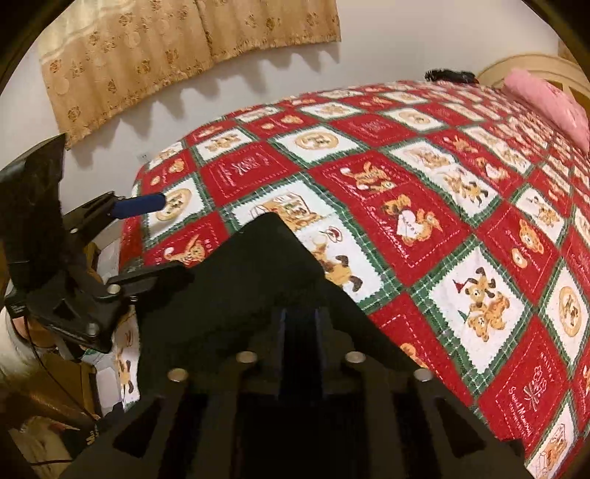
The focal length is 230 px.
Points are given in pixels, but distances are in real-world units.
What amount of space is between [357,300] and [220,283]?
9.3cm

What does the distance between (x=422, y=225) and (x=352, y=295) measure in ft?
0.29

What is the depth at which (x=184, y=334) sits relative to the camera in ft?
0.43

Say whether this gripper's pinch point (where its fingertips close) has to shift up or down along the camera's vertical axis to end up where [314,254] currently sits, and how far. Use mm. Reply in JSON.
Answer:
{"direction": "up", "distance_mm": 36}

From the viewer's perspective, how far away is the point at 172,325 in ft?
0.44

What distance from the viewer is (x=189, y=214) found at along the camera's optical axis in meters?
0.22

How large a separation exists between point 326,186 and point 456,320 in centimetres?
16.0

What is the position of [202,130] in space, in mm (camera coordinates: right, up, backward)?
(-182, 239, -367)

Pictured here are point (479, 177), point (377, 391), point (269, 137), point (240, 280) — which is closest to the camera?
point (377, 391)

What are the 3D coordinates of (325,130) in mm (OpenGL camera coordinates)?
(39, 169, -278)

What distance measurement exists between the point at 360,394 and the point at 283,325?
50 millimetres

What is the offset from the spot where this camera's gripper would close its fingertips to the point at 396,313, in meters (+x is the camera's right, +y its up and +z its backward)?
(0.062, -0.001, -0.002)

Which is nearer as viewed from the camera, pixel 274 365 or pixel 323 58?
pixel 274 365

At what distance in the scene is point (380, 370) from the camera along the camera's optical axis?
0.07 meters

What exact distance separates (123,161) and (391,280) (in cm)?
134.0

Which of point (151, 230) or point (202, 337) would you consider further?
point (151, 230)

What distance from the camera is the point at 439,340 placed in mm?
115

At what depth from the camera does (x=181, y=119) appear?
90.7cm

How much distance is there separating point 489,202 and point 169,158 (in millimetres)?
456

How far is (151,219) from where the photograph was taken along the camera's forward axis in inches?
9.00

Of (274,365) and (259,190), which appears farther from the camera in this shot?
(259,190)

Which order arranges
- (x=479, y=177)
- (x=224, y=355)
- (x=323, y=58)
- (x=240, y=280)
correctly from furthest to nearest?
(x=323, y=58) > (x=479, y=177) > (x=240, y=280) > (x=224, y=355)

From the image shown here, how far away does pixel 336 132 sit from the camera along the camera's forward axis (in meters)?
0.27

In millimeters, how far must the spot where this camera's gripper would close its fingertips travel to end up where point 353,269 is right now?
52

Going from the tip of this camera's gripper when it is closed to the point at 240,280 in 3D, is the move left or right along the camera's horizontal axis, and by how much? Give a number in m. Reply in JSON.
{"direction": "left", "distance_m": 0.039}

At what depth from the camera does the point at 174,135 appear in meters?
0.95

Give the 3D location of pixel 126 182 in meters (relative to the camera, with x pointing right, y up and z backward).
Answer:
(-0.957, 0.401, -0.964)
